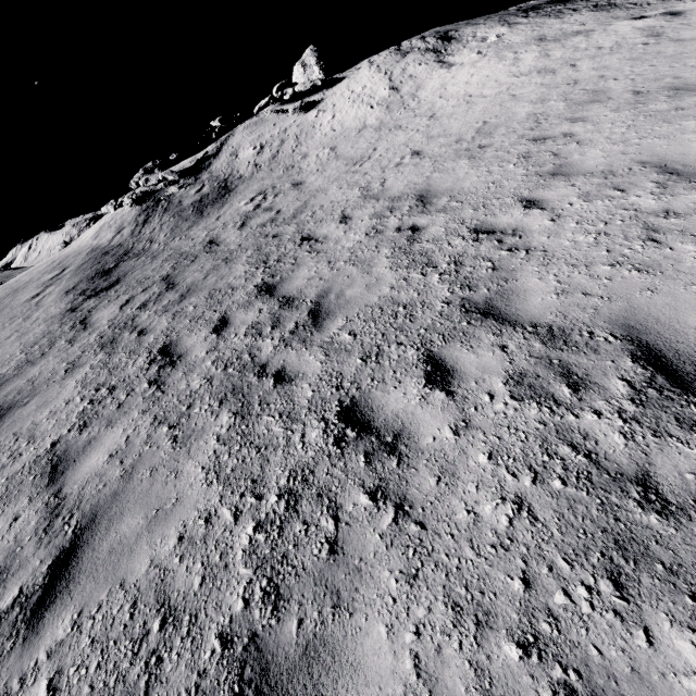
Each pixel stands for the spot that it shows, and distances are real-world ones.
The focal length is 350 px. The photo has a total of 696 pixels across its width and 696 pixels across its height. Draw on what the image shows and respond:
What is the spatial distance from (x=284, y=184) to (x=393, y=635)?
1400 centimetres

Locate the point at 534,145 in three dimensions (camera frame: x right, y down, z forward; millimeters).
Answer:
(4225, -4594, 7883)

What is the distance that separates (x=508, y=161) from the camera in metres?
7.70

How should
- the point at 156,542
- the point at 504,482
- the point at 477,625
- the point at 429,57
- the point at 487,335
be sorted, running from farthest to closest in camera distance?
the point at 429,57 → the point at 487,335 → the point at 156,542 → the point at 504,482 → the point at 477,625

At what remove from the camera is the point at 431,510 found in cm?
273

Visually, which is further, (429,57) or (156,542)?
(429,57)

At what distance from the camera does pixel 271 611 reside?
251 cm

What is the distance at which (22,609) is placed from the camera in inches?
121

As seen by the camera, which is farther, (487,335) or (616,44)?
(616,44)

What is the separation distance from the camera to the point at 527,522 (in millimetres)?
2471

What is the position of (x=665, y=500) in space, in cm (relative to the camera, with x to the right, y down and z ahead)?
(212, 102, 233)

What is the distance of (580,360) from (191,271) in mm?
8873

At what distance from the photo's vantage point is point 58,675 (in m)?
2.59

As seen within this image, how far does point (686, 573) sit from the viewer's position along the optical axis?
2.04 m

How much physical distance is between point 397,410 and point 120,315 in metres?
7.50

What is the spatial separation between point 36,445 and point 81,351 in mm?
2699

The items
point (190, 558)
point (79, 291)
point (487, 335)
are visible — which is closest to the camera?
point (190, 558)

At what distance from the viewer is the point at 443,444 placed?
3.13 m

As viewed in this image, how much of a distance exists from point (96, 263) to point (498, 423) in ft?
48.7

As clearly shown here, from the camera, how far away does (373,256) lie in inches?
256

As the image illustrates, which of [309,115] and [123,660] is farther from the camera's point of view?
[309,115]

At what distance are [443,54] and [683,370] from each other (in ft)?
71.3

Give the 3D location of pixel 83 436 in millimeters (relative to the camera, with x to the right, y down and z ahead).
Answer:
(-3674, 1230, 4828)
